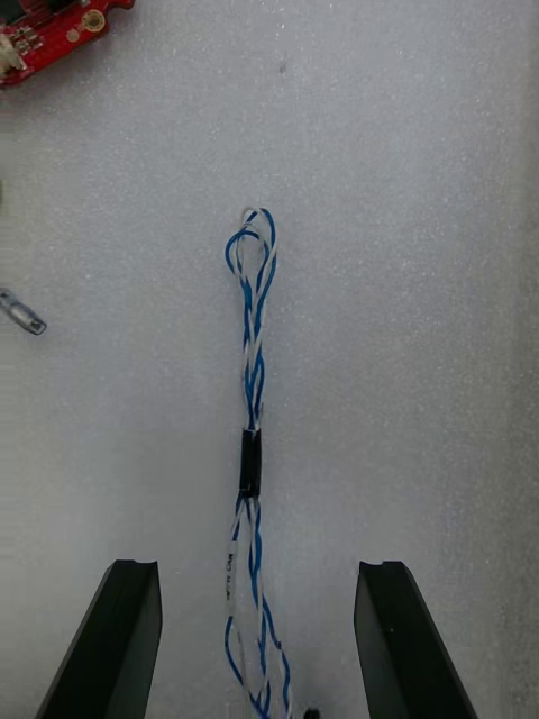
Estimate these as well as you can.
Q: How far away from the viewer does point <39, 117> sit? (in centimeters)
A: Roughly 12.8 centimeters.
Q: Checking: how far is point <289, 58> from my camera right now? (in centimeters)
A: About 12.3 centimeters.
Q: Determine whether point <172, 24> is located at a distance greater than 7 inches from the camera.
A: no
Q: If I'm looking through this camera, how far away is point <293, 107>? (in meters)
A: Roughly 0.123 meters.
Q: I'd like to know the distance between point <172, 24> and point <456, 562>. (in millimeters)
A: It's about 172 millimeters.
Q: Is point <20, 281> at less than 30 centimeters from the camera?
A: yes
